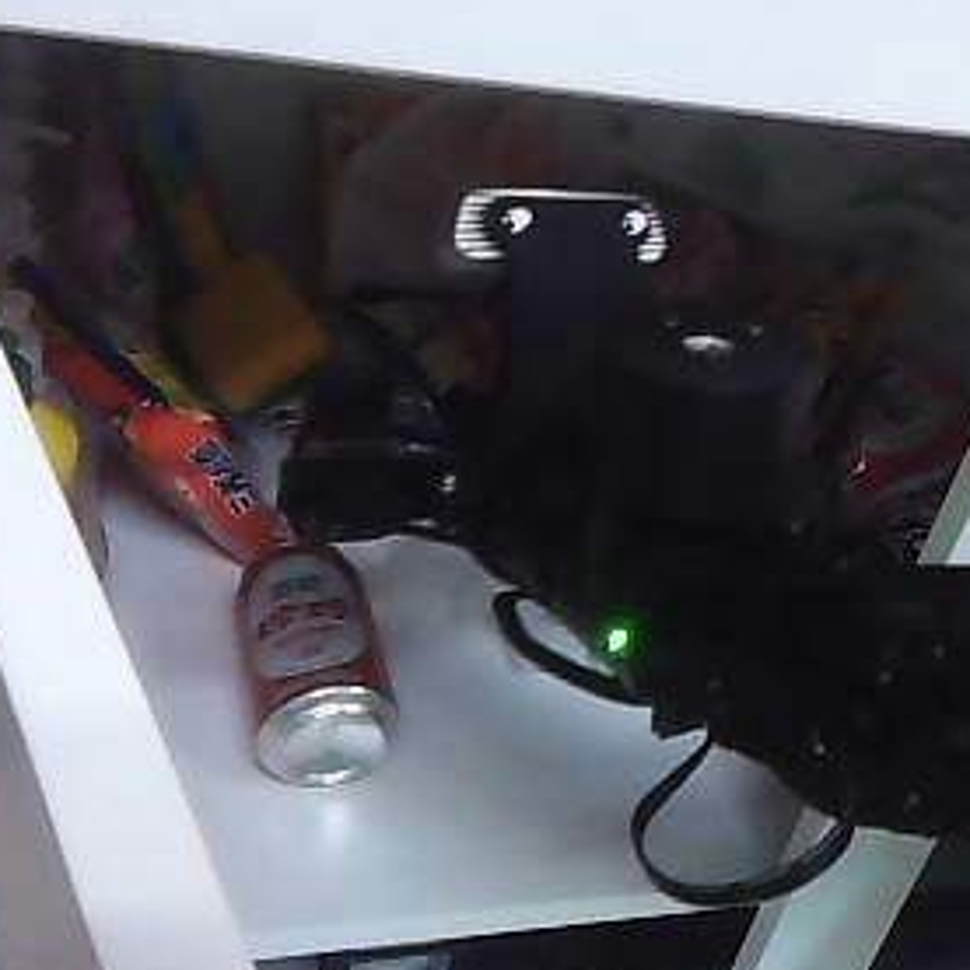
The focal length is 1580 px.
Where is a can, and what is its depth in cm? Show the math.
Pixel: (323, 709)
Opposite edges: (248, 672), (380, 654)
Span in the image = sqrt((380 - 248)^2 + (672 - 654)^2) = 133 px
Actual span: about 5.9 cm
Distance = focal length * actual span / span in the image = 1580 * 5.9 / 133 = 70.1 cm
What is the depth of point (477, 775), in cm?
77.0
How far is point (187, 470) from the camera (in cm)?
75.5
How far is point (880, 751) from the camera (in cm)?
40.5
